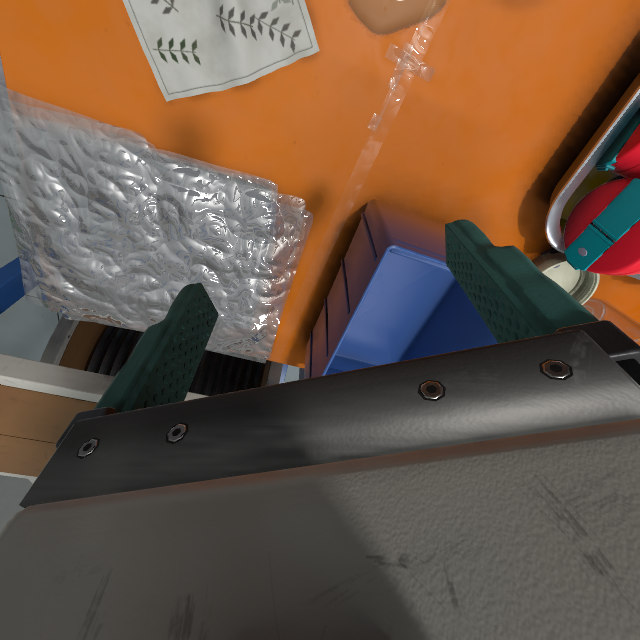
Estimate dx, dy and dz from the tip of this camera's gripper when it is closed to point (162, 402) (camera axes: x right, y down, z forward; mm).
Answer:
(-53, 49, -42)

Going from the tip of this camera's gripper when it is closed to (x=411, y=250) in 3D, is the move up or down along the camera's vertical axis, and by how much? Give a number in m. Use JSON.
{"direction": "up", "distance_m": 0.032}

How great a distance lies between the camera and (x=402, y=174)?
33.6 centimetres

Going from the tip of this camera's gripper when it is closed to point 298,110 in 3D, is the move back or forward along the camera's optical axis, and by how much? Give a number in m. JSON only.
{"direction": "forward", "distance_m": 0.150}

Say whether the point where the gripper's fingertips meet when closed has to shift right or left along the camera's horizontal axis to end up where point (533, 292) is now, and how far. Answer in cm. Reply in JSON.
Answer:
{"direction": "right", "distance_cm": 5.8}

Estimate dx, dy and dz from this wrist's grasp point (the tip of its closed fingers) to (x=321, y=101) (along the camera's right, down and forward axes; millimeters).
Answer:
(1, -176, 145)

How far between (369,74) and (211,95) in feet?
0.463

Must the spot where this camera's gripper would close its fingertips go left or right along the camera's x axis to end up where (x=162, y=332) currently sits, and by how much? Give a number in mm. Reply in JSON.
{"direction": "left", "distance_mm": 60}

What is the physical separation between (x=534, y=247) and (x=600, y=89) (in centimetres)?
15.3

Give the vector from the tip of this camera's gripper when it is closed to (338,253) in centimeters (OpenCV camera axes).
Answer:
(2.1, -5.7, 23.8)

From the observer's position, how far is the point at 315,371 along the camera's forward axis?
371 mm

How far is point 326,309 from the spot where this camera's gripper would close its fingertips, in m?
0.246

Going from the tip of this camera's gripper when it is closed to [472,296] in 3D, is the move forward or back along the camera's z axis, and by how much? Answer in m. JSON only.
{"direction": "back", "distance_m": 0.032}

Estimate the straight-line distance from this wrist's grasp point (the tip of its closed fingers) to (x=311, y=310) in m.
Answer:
0.290

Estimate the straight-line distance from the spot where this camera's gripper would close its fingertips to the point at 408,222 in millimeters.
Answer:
201

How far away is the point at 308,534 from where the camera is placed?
0.045 meters

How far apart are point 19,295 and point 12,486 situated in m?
2.161

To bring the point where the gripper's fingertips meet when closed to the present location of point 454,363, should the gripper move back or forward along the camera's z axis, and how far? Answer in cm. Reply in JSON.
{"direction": "back", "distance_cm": 8.9}

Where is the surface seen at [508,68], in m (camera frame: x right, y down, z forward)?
(0.163, -0.218, 0.283)

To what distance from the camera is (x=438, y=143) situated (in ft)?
1.044
